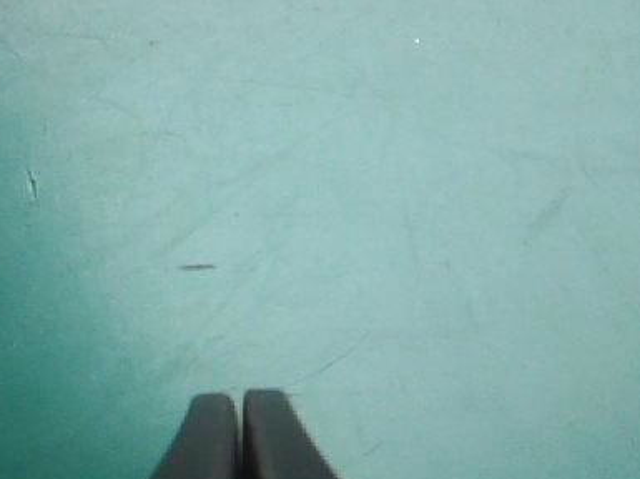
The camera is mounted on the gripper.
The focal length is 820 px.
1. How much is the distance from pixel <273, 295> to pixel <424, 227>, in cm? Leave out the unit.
4
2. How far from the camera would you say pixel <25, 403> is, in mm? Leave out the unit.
198
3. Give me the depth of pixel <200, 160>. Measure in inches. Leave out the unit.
9
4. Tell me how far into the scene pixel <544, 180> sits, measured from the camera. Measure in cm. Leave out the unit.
23
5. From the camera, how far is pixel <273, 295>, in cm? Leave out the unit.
21
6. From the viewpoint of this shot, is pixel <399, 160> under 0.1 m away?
No.
